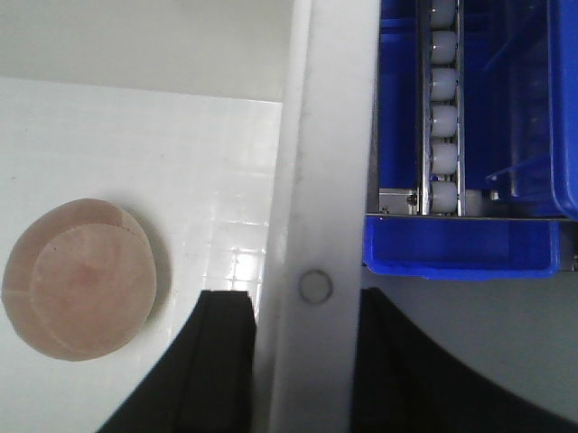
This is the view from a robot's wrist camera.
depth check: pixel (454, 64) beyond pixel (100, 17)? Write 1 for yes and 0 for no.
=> 1
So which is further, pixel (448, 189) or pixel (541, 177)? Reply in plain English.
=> I'd go with pixel (448, 189).
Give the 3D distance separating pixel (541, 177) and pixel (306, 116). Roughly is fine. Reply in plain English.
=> Around 31 cm, point to point.
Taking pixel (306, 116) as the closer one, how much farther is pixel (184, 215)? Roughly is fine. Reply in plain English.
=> Depth difference is 26 cm.
